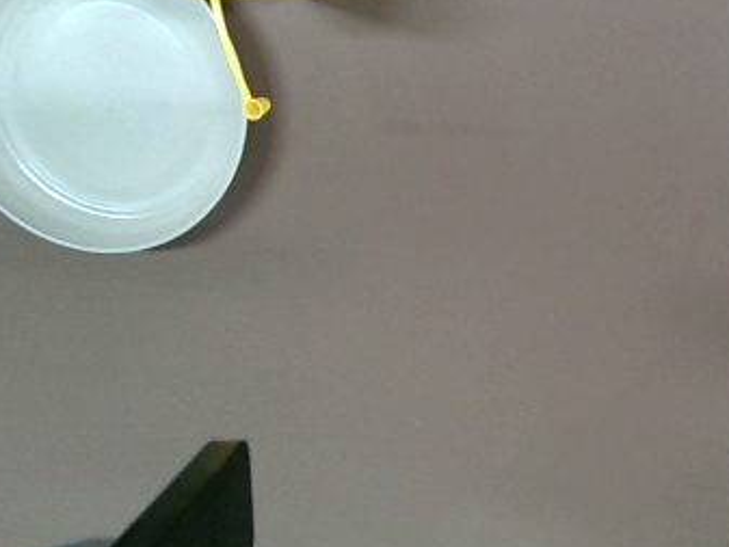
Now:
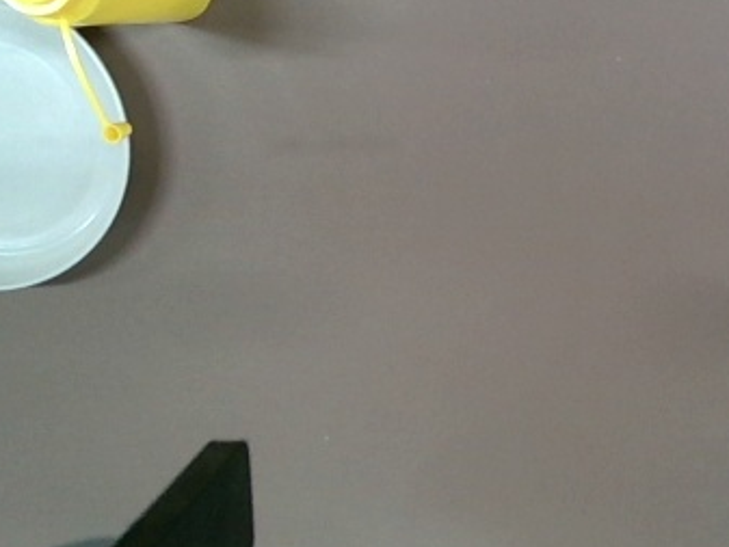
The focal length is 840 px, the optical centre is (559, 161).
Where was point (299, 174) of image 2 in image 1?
[411, 157]
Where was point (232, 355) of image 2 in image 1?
[329, 334]
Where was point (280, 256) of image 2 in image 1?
[385, 238]
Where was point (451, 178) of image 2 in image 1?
[564, 172]
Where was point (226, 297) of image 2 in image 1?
[327, 275]
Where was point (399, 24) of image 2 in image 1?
[525, 12]
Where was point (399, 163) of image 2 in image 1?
[513, 153]
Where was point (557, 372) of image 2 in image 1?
[655, 376]
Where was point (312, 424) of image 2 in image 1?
[403, 409]
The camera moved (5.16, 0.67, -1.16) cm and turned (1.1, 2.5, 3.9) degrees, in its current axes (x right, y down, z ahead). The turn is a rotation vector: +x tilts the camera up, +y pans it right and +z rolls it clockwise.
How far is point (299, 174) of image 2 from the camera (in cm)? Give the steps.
In image 1: (411, 157)
Lens distortion: small
Without the rotation = (411, 157) rotated by (-1.1, -2.5, -3.9) degrees = (374, 185)
Shift in x = 374 - 299 = 75 px
Pixels from centre = 374 - 559 = -185 px
Depth = (focal length * move right - pixels from centre * move ahead) / shift = (840 * 5.16 - (-185) * (-1.16)) / 75 = (4334.4 - 214.6) / 75 = 4119.8 / 75 = 54.9 cm
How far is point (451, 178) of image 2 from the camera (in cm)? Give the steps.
In image 1: (564, 172)
Lens distortion: small
Without the rotation = (564, 172) rotated by (-1.1, -2.5, -3.9) degrees = (529, 189)
Shift in x = 529 - 451 = 78 px
Pixels from centre = 529 - 559 = -30 px
Depth = (focal length * move right - pixels from centre * move ahead) / shift = (840 * 5.16 - (-30) * (-1.16)) / 78 = (4334.4 - 34.8) / 78 = 4299.6 / 78 = 55.1 cm
